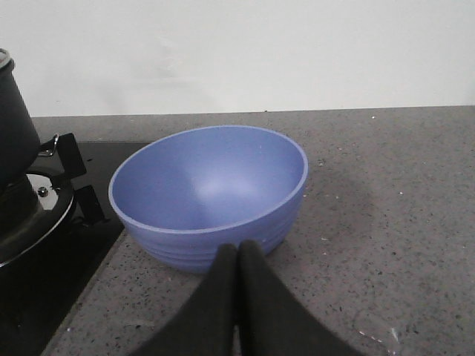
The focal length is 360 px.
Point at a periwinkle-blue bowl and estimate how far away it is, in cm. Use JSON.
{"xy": [200, 189], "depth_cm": 34.6}
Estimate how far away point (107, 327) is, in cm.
25.1
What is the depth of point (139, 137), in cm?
50.7
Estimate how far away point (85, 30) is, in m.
0.522
